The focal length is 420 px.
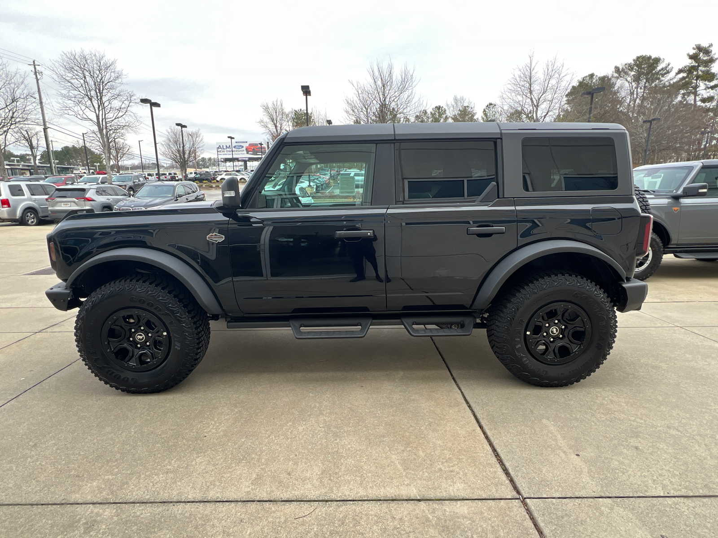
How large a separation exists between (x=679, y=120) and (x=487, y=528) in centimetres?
4230

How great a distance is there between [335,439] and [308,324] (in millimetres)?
914

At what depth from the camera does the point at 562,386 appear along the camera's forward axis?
10.3 ft

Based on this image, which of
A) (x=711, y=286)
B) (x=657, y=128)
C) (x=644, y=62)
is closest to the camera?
(x=711, y=286)

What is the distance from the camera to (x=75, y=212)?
3287mm

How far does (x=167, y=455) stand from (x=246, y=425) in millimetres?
482

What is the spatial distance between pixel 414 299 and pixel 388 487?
1.36m

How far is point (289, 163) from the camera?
122 inches

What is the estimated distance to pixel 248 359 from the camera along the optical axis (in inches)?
150

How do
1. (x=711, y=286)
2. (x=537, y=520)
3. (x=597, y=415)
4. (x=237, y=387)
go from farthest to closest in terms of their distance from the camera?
(x=711, y=286) > (x=237, y=387) > (x=597, y=415) > (x=537, y=520)

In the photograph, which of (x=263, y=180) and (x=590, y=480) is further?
(x=263, y=180)

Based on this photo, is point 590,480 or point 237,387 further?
point 237,387

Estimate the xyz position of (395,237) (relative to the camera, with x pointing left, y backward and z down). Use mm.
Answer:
(-260, -2996, -225)

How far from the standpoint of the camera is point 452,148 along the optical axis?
119 inches

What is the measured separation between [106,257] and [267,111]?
4534 centimetres

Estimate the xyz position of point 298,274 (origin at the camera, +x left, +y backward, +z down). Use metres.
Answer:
(0.44, -3.04, 0.04)

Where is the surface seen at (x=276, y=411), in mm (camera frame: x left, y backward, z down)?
(564, -2865, 973)

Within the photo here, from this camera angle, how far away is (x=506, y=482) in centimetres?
215

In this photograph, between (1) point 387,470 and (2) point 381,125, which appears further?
(2) point 381,125

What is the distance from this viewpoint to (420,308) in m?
3.20

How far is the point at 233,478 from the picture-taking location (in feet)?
7.25

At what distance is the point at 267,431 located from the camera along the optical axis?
2.63m

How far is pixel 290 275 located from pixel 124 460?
1.48 meters
